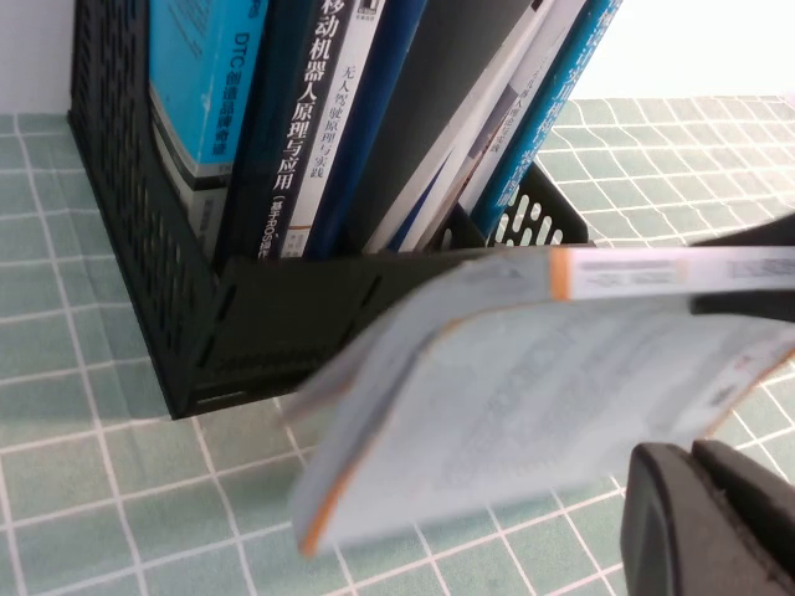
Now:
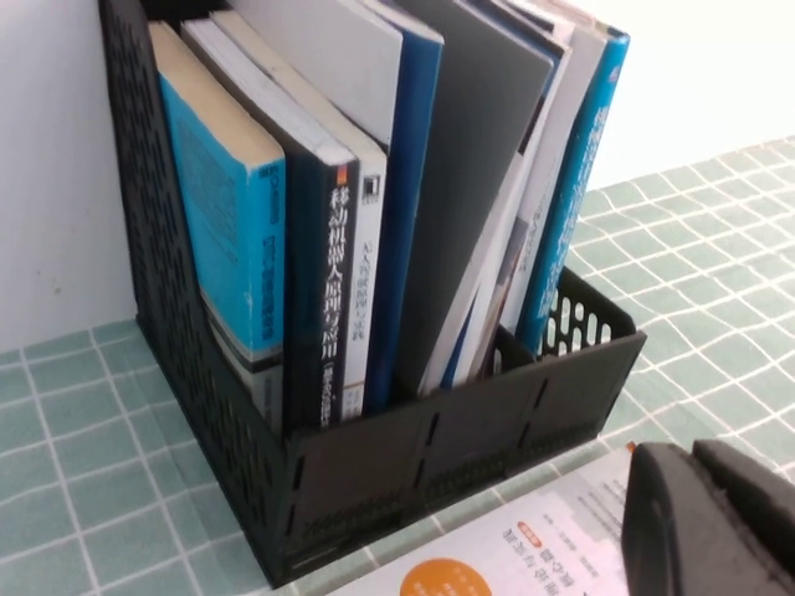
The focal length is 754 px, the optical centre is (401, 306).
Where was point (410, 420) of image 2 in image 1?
[352, 275]
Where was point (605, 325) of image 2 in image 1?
[558, 230]
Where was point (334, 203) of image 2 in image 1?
[327, 7]
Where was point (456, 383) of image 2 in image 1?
[403, 250]
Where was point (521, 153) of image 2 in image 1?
[534, 8]
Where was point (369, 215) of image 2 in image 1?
[360, 34]
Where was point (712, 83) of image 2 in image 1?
[709, 19]
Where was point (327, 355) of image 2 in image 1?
[279, 187]
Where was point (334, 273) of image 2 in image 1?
[308, 94]
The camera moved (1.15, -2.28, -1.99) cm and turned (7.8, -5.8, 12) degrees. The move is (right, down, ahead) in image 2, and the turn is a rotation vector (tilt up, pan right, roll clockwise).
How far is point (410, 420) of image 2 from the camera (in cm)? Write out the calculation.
Match in image 1: (352, 275)
Lens distortion: small
Without the rotation = (352, 275) rotated by (-7.8, 5.8, -12) degrees = (433, 380)
Disparity in y = 380 - 420 = -40 px
Pixels from centre = 380 - 306 = 74 px
Depth = (focal length × move down - pixels from centre × move ahead) / disparity = (754 × (-2.28) - 74 × (-1.99)) / (-40) = (-1719.12 - (-147.26)) / (-40) = -1571.86 / (-40) = 39.3 cm
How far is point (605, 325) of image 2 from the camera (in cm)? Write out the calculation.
Match in image 1: (558, 230)
Lens distortion: small
Without the rotation = (558, 230) rotated by (-7.8, 5.8, -12) degrees = (629, 292)
Disparity in y = 292 - 325 = -33 px
Pixels from centre = 292 - 306 = -14 px
Depth = (focal length × move down - pixels from centre × move ahead) / disparity = (754 × (-2.28) - (-14) × (-1.99)) / (-33) = (-1719.12 - 27.86) / (-33) = -1746.98 / (-33) = 52.9 cm
